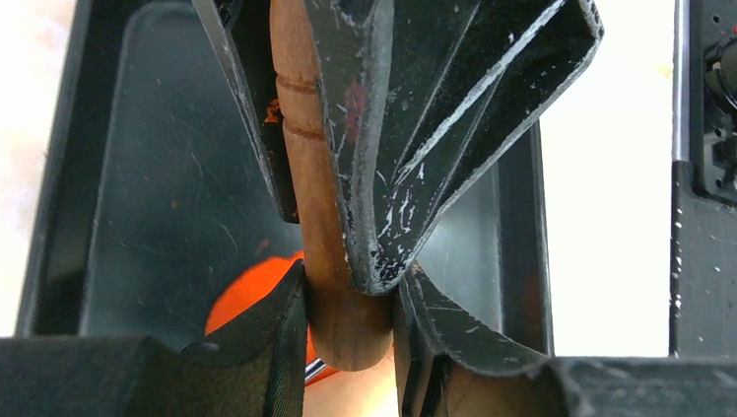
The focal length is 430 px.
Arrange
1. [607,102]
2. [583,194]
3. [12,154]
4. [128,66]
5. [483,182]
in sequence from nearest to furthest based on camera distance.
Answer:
[12,154] < [128,66] < [483,182] < [583,194] < [607,102]

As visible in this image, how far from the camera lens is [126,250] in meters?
0.192

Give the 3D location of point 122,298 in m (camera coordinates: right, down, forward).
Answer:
(-0.111, 0.040, 0.187)

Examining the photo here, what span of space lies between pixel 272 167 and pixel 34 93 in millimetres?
155

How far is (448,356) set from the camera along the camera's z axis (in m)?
0.066

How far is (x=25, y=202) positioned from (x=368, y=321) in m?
0.167

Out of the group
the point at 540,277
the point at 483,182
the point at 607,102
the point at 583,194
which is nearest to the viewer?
the point at 540,277

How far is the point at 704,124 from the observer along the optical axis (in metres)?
0.318

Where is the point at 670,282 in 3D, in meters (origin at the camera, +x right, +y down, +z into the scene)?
(0.205, 0.050, 0.291)

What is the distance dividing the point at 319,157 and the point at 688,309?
1.010 ft

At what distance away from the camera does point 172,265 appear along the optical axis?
196mm

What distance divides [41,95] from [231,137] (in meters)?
0.087

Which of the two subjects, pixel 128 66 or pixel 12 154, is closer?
pixel 12 154

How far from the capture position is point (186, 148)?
209 mm

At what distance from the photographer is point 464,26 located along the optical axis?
85 mm

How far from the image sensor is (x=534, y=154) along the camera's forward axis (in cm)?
25.2

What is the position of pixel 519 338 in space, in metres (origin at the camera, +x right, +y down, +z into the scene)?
(0.084, 0.073, 0.238)

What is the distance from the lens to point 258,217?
0.213 metres

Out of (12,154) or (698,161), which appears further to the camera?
(698,161)

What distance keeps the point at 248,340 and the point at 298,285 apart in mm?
37

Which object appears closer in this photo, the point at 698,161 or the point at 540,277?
the point at 540,277

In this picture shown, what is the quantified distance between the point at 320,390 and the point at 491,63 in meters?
0.168

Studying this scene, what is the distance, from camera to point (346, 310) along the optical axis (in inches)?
4.84
